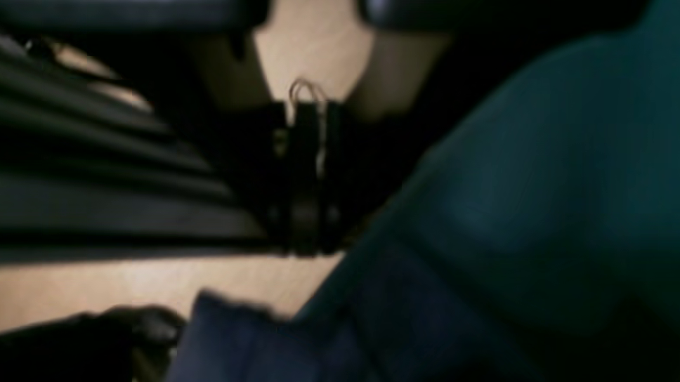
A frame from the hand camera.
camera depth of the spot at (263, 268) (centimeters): 100.4
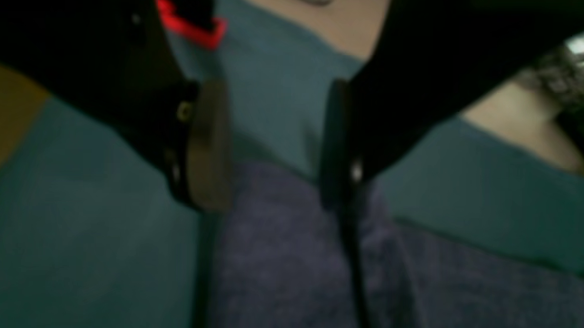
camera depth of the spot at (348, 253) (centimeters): 16.7
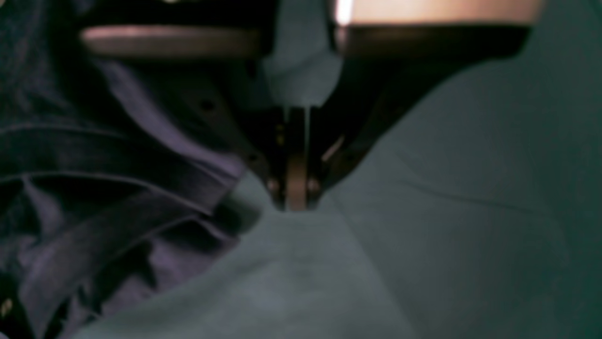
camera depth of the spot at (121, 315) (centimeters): 17.5
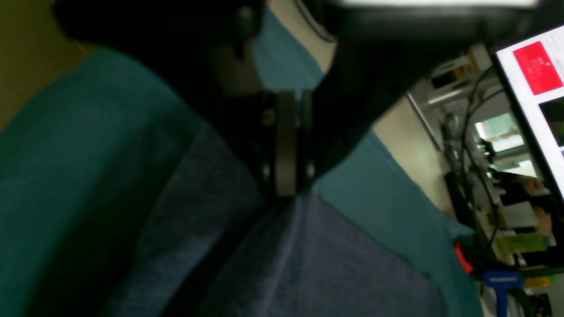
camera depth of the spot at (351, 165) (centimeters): 32.5
